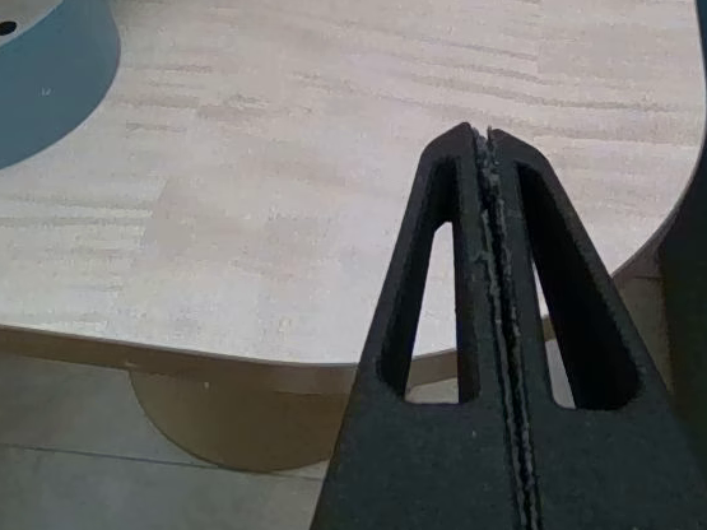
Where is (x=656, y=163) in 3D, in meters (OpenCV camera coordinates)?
(0.117, -0.039, 0.310)

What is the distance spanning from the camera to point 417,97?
0.330 meters

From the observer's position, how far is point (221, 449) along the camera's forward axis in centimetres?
104.2

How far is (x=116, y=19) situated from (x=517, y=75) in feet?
0.575

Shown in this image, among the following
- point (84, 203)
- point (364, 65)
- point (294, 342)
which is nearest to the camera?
point (294, 342)

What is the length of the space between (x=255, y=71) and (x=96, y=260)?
0.103 m

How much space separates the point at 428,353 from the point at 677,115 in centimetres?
15.0

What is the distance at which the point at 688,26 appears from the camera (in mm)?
351

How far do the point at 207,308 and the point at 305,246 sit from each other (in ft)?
0.130

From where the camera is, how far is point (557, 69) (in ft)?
1.105

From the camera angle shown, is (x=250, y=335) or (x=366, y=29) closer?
(x=250, y=335)

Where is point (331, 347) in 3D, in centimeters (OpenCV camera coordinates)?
(-0.6, 2.5, 27.0)

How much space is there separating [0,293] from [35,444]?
86.3cm

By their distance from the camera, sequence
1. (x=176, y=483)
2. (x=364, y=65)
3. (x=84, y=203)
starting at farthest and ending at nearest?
(x=176, y=483)
(x=364, y=65)
(x=84, y=203)

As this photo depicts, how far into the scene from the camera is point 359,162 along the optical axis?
312 mm

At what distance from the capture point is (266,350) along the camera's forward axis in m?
0.270

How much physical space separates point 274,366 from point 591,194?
131mm

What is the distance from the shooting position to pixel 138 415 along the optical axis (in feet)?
3.569

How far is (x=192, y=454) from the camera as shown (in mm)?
1055

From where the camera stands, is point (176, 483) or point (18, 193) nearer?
point (18, 193)

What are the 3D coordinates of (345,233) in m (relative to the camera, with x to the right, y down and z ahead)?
(-0.002, -0.012, 0.294)

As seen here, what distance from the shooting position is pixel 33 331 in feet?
0.911

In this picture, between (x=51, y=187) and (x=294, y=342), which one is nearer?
(x=294, y=342)
